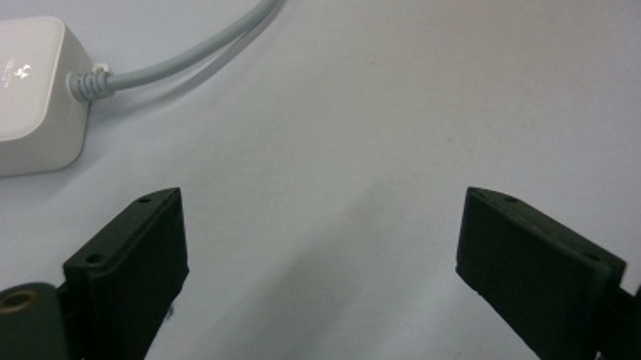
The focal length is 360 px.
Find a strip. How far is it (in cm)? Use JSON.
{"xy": [4, 99], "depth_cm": 15.3}
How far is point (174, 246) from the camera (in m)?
0.090
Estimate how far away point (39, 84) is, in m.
0.156
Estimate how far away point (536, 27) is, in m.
0.202
